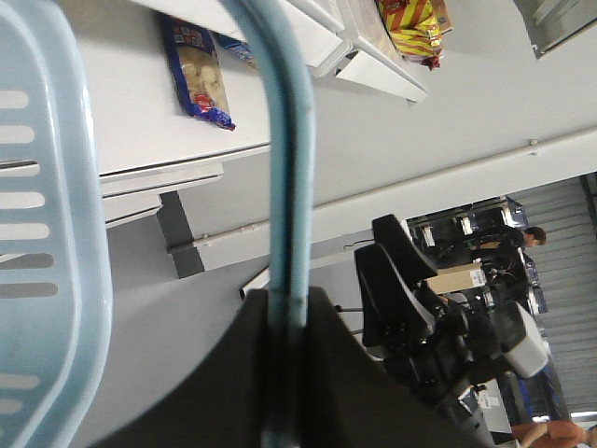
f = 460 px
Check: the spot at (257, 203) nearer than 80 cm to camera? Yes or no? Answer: No.
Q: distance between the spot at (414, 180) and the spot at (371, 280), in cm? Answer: 100.2
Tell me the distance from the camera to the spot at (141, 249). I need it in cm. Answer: 150.8
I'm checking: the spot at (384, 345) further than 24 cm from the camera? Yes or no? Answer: Yes.
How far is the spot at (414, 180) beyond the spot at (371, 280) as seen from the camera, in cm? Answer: 95.2
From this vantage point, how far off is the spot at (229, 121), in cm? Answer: 75.4
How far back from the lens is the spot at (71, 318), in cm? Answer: 25.2
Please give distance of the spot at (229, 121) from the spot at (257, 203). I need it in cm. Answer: 73.5
